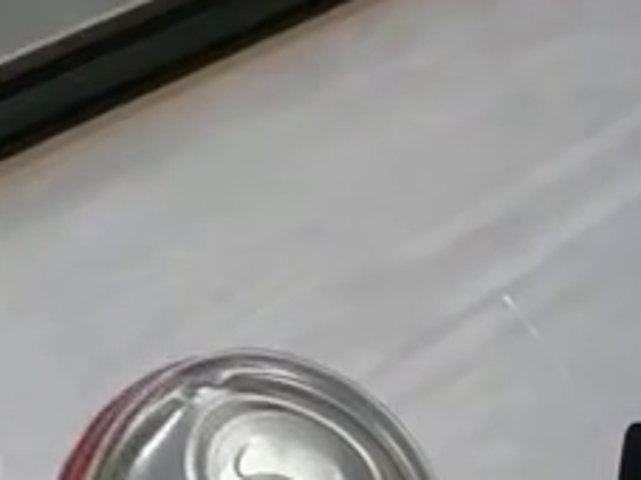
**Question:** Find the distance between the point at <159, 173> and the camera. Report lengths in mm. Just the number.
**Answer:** 287

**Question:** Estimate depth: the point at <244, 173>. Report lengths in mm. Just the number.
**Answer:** 293

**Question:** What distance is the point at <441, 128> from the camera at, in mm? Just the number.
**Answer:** 317

